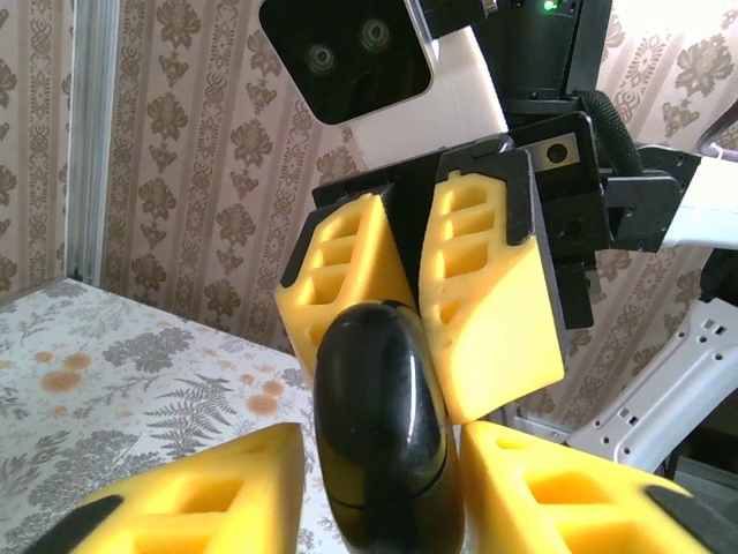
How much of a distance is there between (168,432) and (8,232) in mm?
406

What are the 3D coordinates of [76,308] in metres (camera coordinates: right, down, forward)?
(-0.445, 0.047, 0.669)

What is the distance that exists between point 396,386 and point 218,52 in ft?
2.352

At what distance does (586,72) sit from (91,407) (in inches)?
22.56

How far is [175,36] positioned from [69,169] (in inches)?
10.77

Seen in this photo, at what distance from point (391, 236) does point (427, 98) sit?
5.0cm

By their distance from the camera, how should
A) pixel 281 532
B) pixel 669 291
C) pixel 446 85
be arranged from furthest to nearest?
pixel 669 291 → pixel 446 85 → pixel 281 532

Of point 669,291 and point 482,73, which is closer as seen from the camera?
point 482,73

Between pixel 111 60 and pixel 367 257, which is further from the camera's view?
pixel 111 60

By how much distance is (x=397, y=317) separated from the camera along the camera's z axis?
0.257 feet

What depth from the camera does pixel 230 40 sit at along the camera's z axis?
0.646 metres

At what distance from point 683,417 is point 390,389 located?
0.416 meters

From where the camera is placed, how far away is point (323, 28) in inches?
4.96

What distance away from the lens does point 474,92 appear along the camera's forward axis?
0.474ft

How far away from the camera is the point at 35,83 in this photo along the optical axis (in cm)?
61.1

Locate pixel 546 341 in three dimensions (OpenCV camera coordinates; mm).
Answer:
(37, 13, 95)

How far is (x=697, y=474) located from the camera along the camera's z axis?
28.40 inches

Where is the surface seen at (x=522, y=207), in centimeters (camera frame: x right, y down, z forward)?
(3.4, -1.6, 10.2)

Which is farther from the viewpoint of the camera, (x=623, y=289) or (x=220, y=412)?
(x=623, y=289)

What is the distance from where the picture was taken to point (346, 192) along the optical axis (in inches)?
6.13

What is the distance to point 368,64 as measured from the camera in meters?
0.132

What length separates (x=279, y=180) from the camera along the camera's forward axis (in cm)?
70.0

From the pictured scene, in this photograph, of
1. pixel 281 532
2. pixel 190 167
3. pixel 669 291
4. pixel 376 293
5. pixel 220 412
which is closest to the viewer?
pixel 281 532
